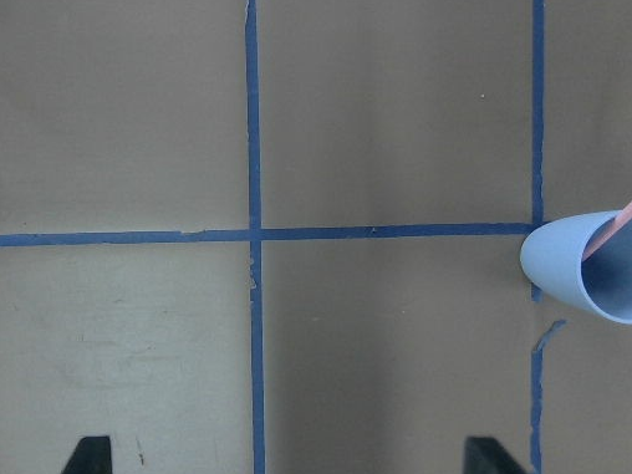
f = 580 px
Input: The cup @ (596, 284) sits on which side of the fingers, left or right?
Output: Right.
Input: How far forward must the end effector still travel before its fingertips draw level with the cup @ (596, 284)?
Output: About 311mm.
